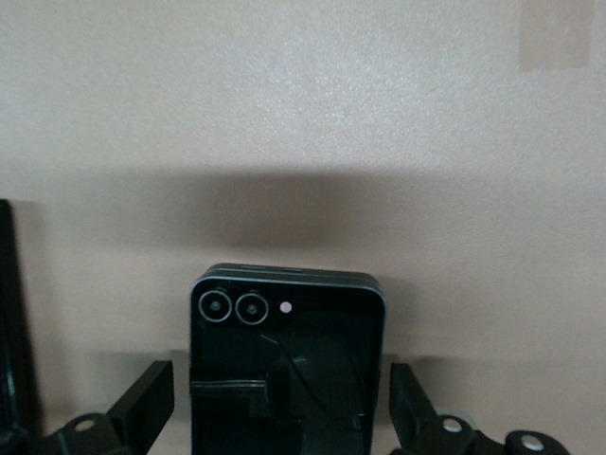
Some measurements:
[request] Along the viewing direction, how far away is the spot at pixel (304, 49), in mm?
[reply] Close to 125 mm.
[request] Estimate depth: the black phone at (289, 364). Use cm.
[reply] About 13.6 cm from the camera.
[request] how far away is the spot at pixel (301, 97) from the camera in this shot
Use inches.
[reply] Maybe 5.0 in.
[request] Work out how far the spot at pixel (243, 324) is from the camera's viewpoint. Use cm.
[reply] It's about 13.3 cm away.
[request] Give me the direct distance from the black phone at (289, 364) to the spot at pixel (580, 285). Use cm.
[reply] Somewhere around 11.6 cm.
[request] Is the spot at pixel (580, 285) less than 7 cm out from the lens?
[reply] No.
